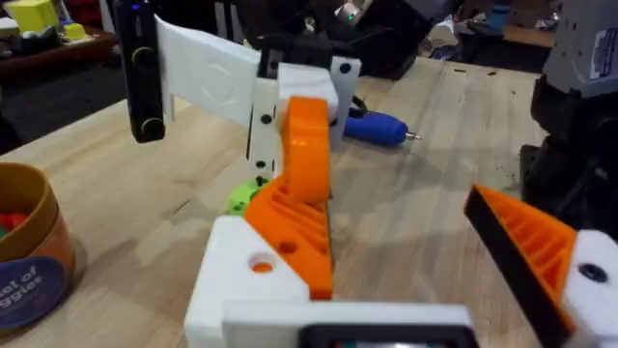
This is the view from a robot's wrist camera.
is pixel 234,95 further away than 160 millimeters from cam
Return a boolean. True
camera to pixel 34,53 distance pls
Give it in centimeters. Looks like 125 centimeters.
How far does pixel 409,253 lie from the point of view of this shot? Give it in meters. About 0.38 meters from the camera.
